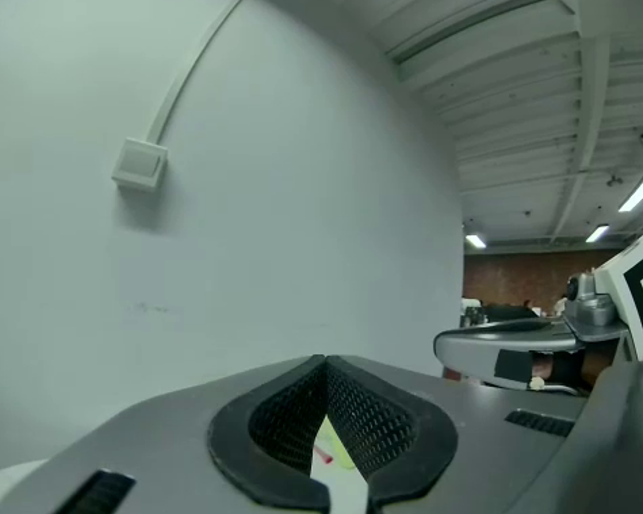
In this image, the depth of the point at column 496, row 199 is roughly 226.8 centimetres.
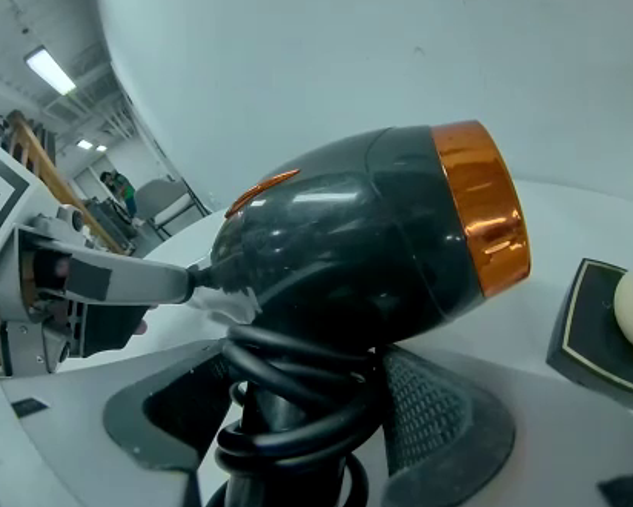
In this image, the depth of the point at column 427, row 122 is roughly 19.8 centimetres.
